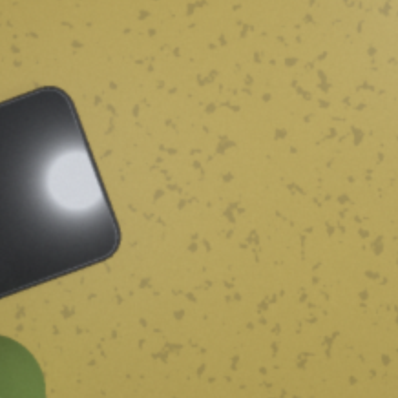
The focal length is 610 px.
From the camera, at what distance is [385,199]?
0.828 ft

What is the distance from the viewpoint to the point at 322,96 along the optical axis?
24.7cm

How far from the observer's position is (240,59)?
242 mm

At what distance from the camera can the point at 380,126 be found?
0.250m

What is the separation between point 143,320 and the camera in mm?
242

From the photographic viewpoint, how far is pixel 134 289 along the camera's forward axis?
0.790 feet

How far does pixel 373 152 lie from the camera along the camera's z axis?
25.1cm

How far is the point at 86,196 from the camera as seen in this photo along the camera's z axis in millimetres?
228
